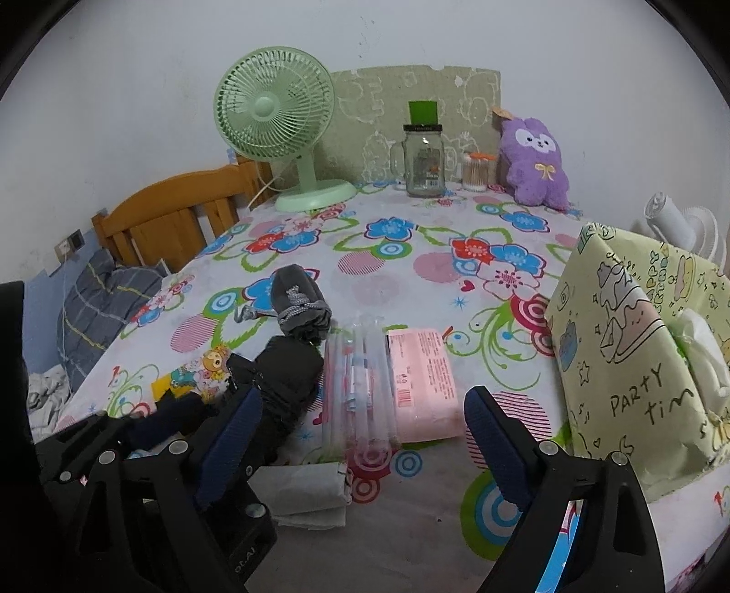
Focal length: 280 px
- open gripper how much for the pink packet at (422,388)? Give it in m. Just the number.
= 0.039
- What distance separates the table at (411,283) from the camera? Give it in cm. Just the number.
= 27.1
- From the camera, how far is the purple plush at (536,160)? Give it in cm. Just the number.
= 39.4
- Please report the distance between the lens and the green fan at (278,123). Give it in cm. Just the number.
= 35.9
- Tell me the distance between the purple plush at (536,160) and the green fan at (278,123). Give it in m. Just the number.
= 0.460
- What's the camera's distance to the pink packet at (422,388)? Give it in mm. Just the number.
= 166
